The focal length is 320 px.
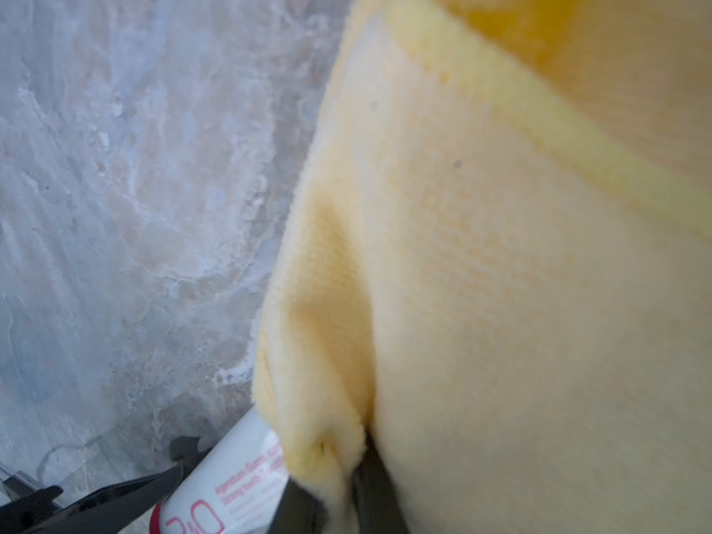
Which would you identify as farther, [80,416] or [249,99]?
[80,416]

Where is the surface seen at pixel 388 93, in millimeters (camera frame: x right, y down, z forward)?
(6, -30, 60)

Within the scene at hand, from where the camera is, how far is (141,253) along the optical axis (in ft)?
0.459

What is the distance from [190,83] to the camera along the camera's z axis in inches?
4.00

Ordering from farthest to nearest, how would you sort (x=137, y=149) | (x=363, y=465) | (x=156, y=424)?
1. (x=156, y=424)
2. (x=137, y=149)
3. (x=363, y=465)

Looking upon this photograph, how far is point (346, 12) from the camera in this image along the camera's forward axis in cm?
7.6

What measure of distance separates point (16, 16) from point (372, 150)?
17.4 cm

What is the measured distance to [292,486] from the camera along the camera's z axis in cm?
7.0

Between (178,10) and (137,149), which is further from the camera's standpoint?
(137,149)

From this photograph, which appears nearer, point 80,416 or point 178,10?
point 178,10

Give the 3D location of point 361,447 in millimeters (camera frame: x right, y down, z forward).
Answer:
(1, 40, 77)

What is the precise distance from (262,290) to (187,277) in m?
0.040

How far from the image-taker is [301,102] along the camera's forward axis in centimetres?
8.8

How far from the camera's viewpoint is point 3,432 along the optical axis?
352 millimetres

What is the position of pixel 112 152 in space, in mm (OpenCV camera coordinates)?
(-100, -44, 128)

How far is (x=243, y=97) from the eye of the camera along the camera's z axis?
0.095 meters

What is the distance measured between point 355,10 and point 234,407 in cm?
14.5

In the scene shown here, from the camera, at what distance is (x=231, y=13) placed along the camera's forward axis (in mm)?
89

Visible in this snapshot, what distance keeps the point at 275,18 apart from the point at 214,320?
0.102 m

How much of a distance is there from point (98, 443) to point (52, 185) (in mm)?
182

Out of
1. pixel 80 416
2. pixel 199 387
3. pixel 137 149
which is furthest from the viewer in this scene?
pixel 80 416

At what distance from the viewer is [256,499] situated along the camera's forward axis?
0.378 feet

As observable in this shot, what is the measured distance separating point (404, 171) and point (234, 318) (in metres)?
0.094
